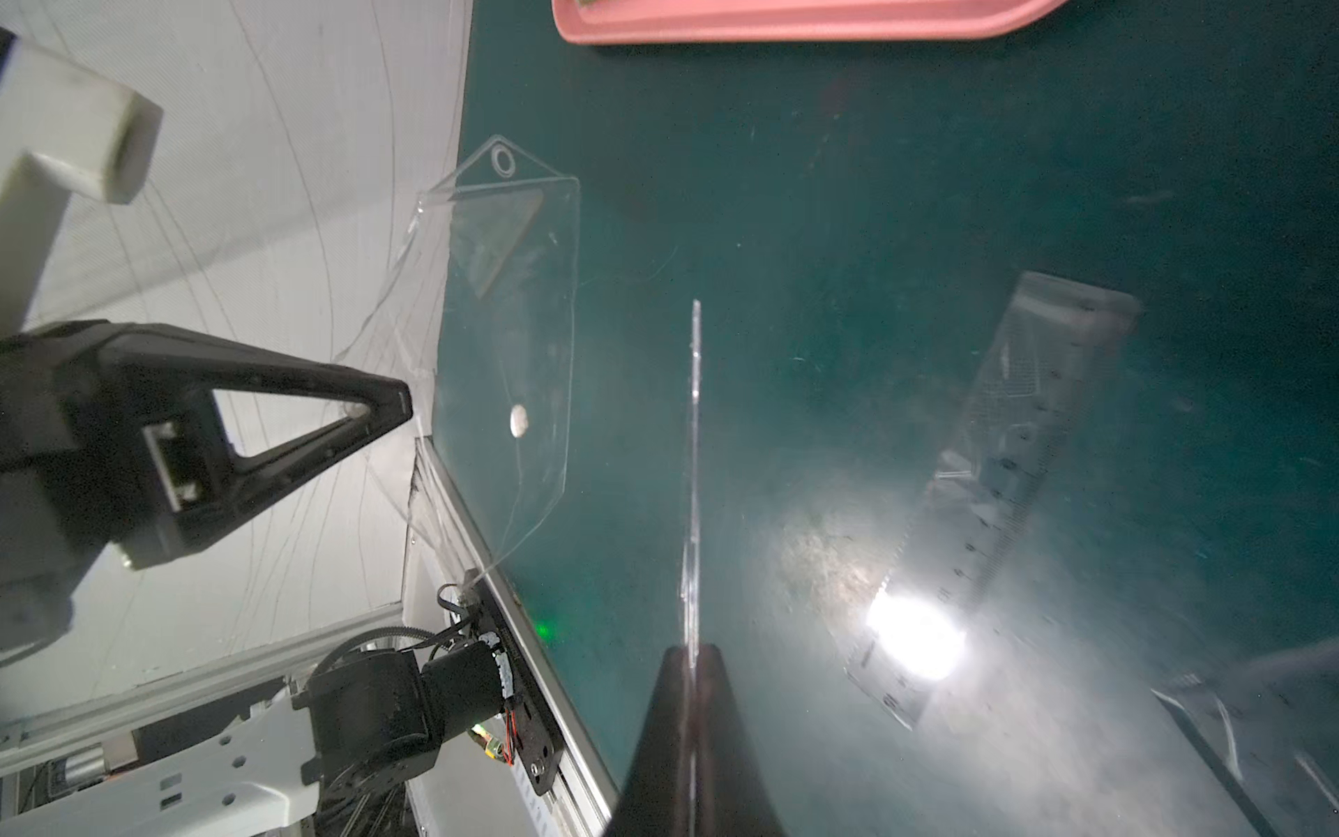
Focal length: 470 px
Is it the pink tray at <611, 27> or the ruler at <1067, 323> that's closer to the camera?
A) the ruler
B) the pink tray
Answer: A) the ruler
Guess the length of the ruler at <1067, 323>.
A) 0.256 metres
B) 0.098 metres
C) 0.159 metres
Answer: C) 0.159 metres
